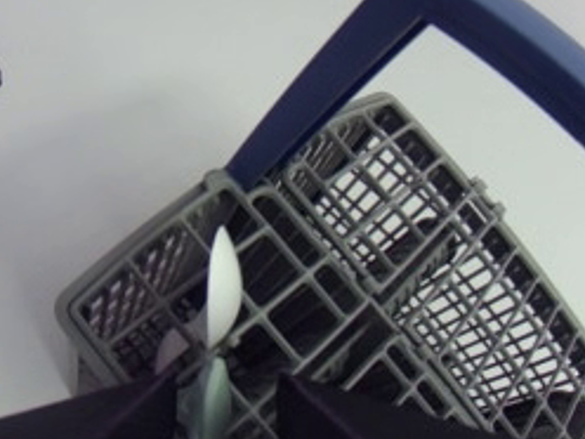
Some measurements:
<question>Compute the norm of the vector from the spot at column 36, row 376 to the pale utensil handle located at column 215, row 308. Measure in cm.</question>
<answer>about 14.5 cm</answer>
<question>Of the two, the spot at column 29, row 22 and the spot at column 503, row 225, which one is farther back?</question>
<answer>the spot at column 29, row 22</answer>
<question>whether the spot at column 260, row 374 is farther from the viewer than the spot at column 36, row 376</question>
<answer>no</answer>
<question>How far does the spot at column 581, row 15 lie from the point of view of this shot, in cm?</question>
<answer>about 46.8 cm</answer>
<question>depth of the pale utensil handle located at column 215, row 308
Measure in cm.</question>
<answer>about 11.9 cm</answer>
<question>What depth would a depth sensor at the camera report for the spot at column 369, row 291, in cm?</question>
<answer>about 15.7 cm</answer>
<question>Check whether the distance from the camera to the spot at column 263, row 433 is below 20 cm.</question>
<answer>yes</answer>
